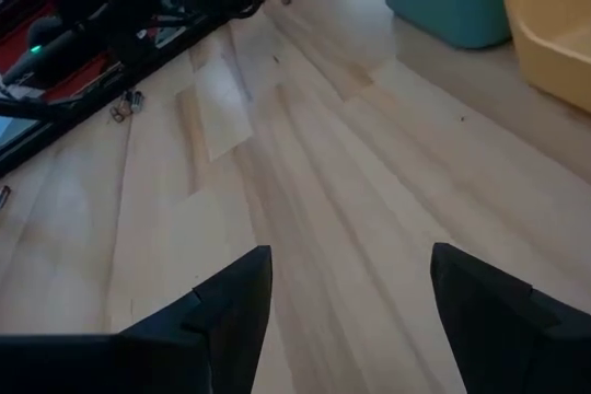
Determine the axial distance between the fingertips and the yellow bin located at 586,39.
10 centimeters

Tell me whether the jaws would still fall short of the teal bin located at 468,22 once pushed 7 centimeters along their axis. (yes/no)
yes

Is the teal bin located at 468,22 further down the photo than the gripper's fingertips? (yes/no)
no

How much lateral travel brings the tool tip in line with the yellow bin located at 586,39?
right: 13 centimeters

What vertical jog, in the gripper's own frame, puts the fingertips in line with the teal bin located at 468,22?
up: 8 centimeters

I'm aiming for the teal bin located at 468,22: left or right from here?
right

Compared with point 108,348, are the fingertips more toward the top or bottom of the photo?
top

